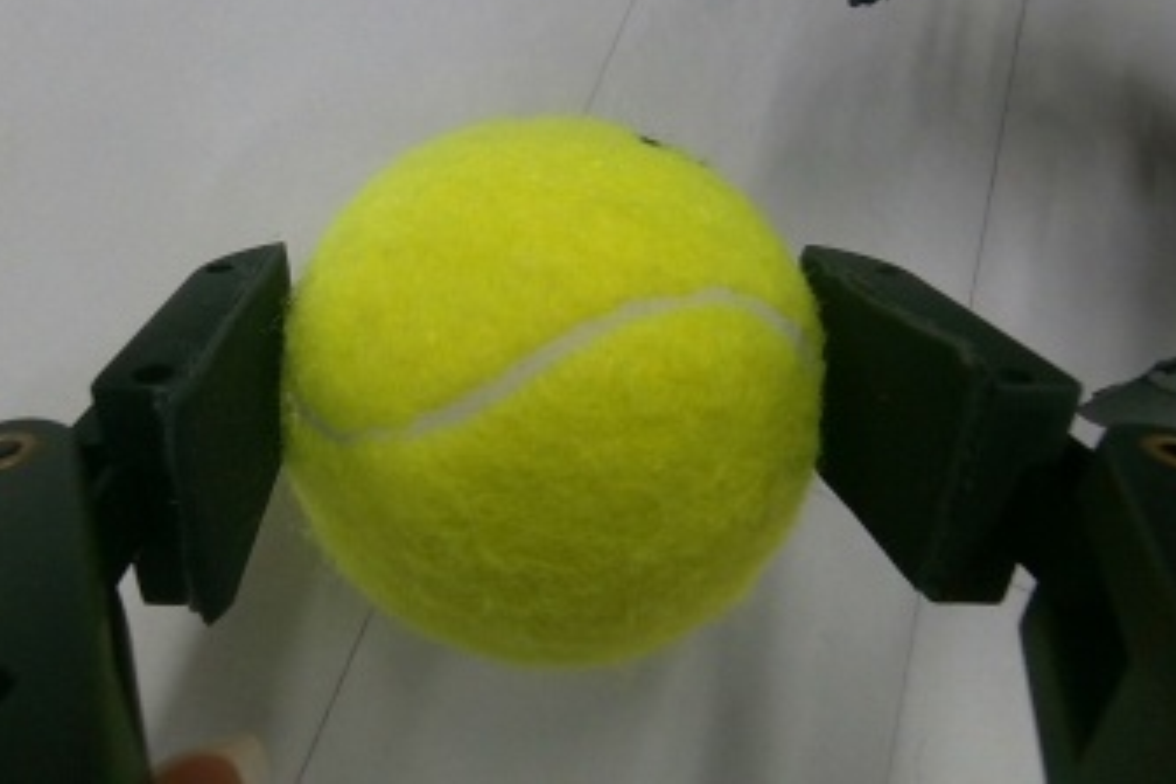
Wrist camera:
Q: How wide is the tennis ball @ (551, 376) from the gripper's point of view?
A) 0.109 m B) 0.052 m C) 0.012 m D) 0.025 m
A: B
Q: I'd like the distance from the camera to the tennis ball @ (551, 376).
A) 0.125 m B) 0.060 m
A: B
